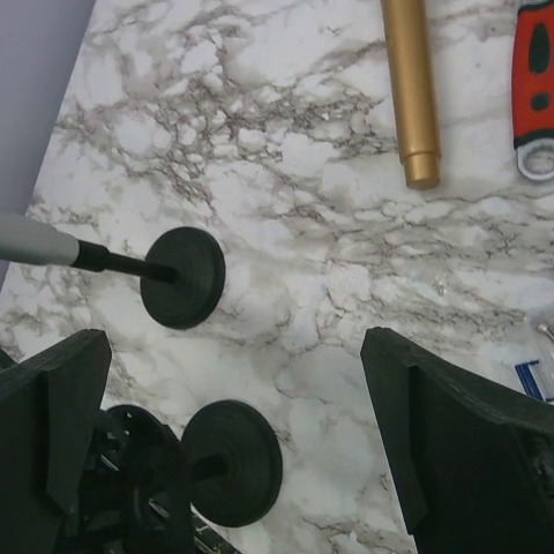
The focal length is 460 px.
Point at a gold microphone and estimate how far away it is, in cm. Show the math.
Pixel: (411, 92)
Edges: (393, 96), (433, 91)
Span in pixels = sqrt((433 - 393)^2 + (96 - 91)^2) = 40 px
Real span: about 3.0 cm
Distance = focal length * real span / span in pixels = 460 * 3.0 / 40 = 34.5 cm
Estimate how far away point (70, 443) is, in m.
0.117
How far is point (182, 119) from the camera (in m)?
0.530
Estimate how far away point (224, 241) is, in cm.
46.6
